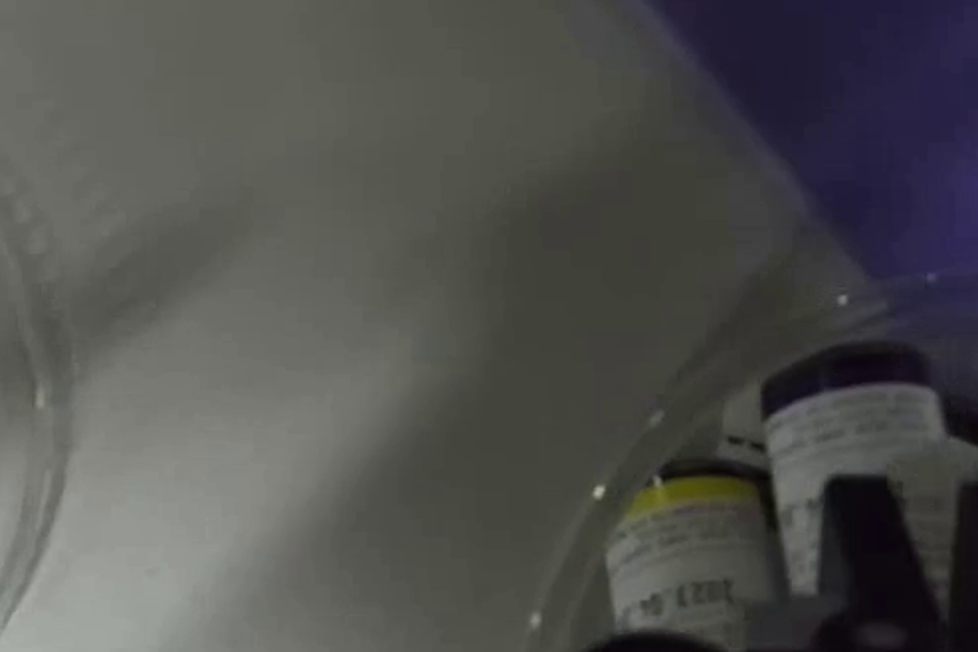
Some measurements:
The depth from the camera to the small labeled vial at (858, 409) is 18.5 cm.
